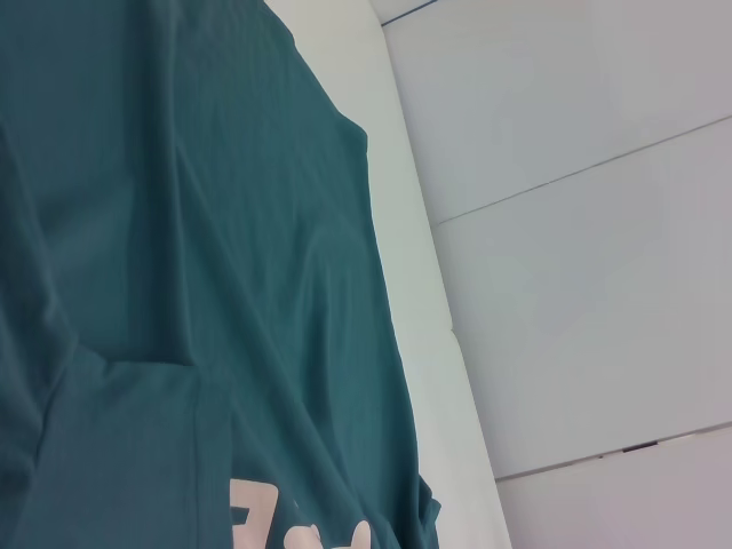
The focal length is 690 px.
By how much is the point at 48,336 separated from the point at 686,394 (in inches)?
31.62

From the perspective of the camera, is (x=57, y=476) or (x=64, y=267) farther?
(x=64, y=267)

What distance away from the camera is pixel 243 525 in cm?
31.3

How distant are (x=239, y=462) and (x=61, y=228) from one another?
12.6 centimetres

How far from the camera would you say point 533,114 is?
103.7cm

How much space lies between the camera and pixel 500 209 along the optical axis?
1016 mm

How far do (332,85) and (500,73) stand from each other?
1.394 feet

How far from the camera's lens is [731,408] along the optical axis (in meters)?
0.824

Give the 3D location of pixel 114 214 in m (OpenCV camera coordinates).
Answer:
(-0.106, -0.028, 0.306)

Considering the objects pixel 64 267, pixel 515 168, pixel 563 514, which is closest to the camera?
pixel 64 267

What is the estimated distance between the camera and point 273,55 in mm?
588

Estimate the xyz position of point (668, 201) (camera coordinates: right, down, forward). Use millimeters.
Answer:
(407, -102, 923)

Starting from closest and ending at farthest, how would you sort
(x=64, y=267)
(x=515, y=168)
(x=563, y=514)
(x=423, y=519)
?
(x=64, y=267) < (x=423, y=519) < (x=563, y=514) < (x=515, y=168)

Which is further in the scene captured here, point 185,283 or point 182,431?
point 185,283

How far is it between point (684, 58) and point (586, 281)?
34.0cm

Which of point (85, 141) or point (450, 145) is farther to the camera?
point (450, 145)

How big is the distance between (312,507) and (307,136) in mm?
341

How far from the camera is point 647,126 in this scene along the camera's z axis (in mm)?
962

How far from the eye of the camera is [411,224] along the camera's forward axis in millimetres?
909

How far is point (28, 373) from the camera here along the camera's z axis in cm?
21.3

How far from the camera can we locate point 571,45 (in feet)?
3.422

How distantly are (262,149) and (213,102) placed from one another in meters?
0.062

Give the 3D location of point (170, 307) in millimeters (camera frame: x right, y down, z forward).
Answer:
(-82, 12, 305)
